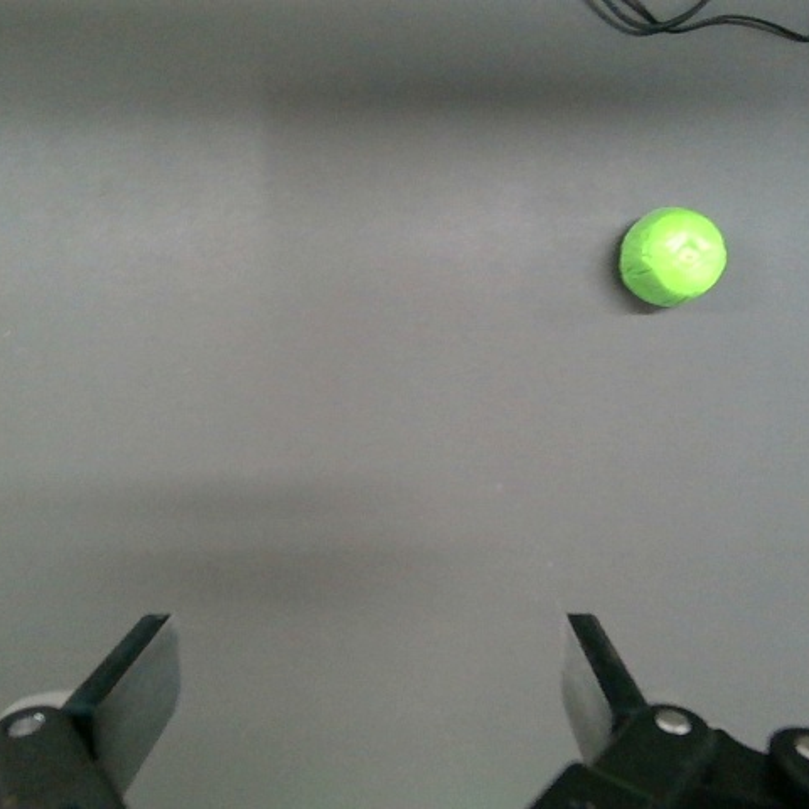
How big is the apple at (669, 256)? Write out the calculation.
Actual size ≈ 7.6 cm
Edges: (635, 222), (706, 292)
Apparent size = sqrt((706 - 635)^2 + (292 - 222)^2) = 100 px
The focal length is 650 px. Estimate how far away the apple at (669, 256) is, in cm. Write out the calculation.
Depth = focal length * actual size / apparent size = 650 * 7.6 / 100 = 49.4 cm
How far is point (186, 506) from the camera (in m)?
0.592
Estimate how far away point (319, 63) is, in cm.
53.2
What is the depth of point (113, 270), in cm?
56.3
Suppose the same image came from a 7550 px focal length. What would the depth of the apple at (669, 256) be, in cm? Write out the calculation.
Depth = focal length * actual size / apparent size = 7550 * 7.6 / 100 = 573.8 cm
